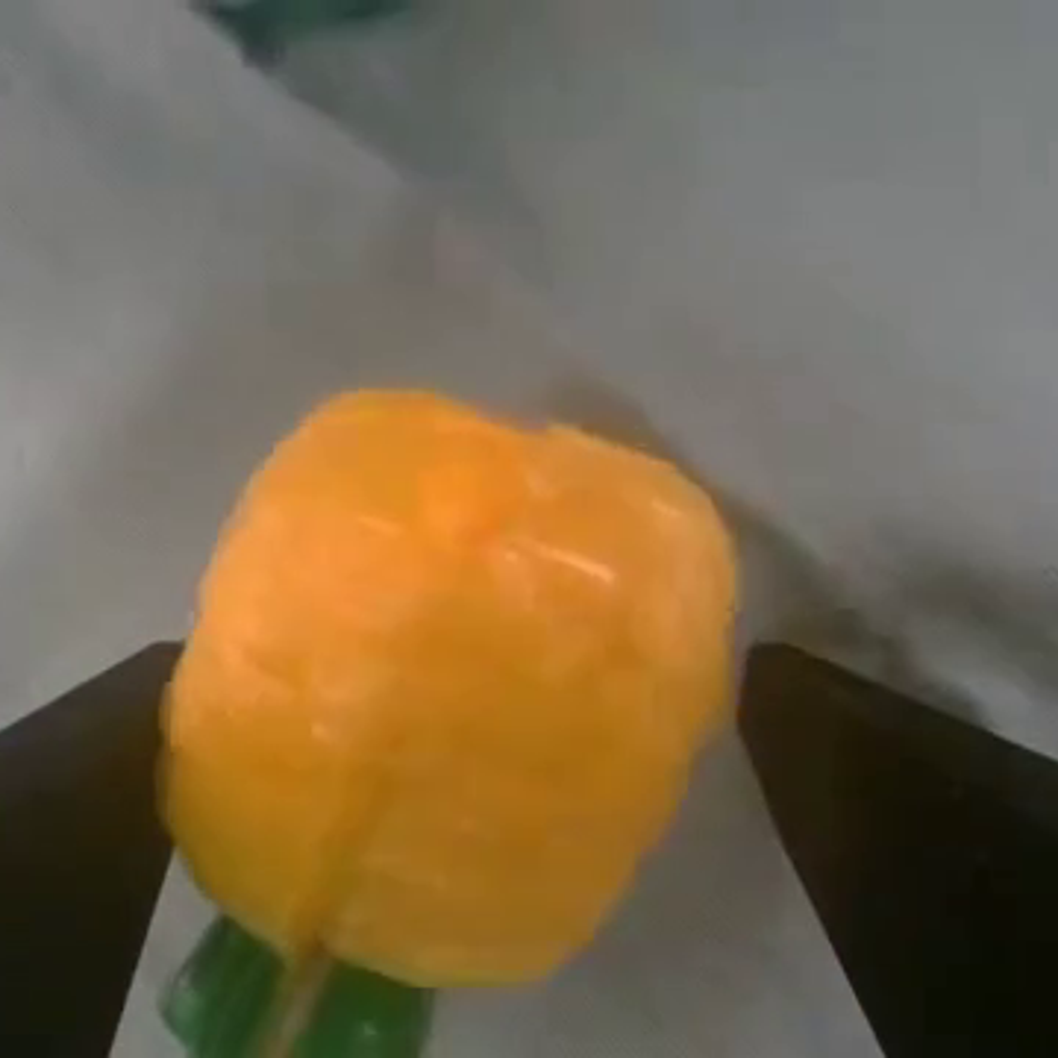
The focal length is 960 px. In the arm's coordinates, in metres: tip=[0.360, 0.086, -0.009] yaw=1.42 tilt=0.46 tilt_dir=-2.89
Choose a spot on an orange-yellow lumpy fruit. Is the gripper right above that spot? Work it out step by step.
Orange-yellow lumpy fruit: at (454, 686)
Spot straight below the gripper: (496, 687)
Gap right in the picture ≈ -0.001 m
Gap up in the picture ≈ 0.004 m
Picture right, in the arm's axes = (cos(yaw), sin(yaw)) = (cos(1.42), sin(1.42)) = (0.150, 0.989)
Picture up, in the arm's axes = (-sin(yaw), cos(yaw)) = (-0.989, 0.150)
Move = gap right * picture right + gap up * picture up = -0.001 * (0.150, 0.989) + 0.004 * (-0.989, 0.150) = (-0.004, 0.000) m
New position = tip + move = (0.360, 0.086) + (-0.004, 0.000) = (0.356, 0.086) m
Length of the move = sqrt((-0.004)^2 + 0.000^2) = 0.004 m
Lined up (within 0.02 m)? 0.004 < 0.02, so yes
